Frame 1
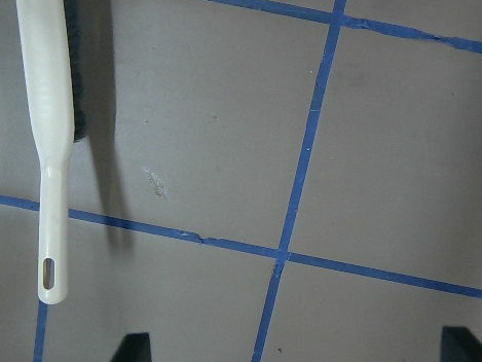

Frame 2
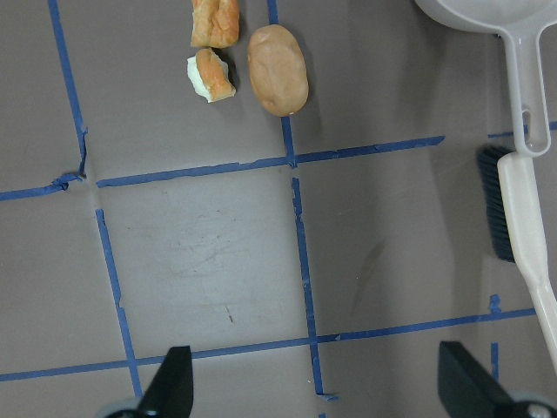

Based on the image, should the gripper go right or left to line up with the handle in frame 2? right
